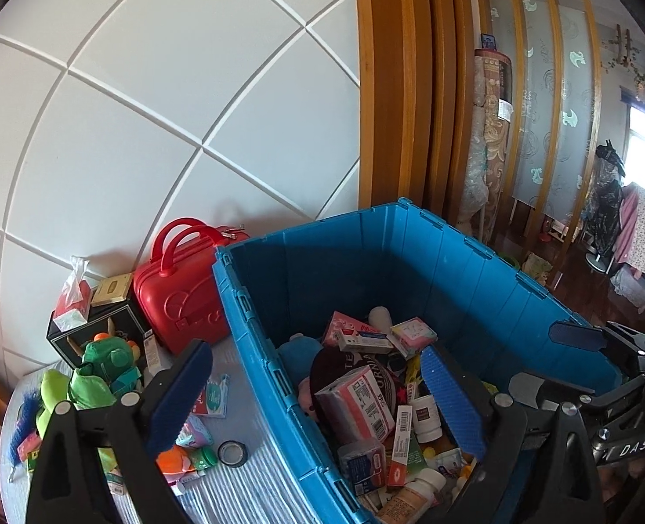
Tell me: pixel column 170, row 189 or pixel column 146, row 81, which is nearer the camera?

Going with pixel column 146, row 81.

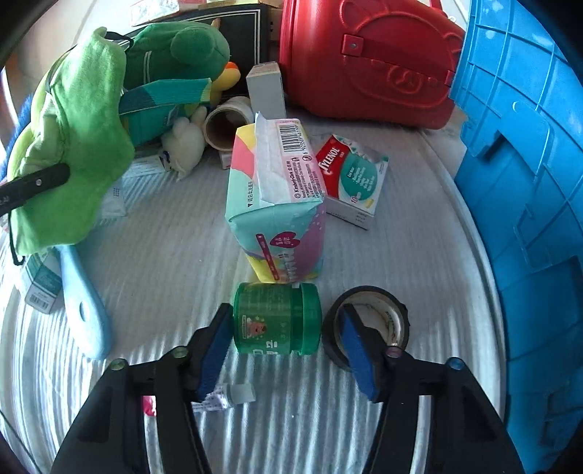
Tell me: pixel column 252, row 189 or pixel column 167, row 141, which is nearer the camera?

Going with pixel column 252, row 189.

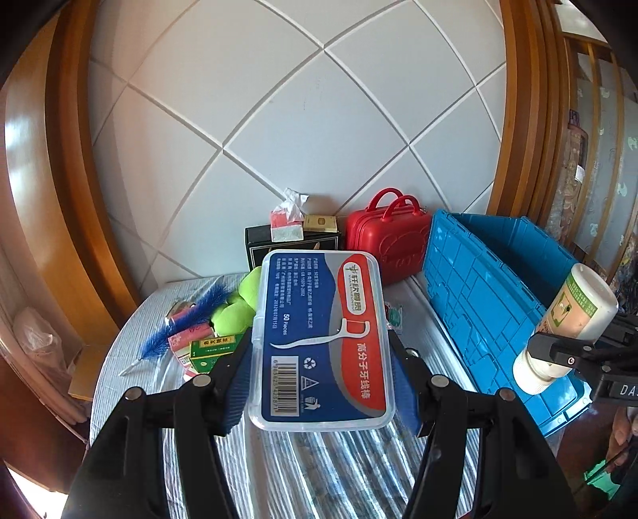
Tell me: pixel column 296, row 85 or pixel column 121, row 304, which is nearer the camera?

Going with pixel column 296, row 85.

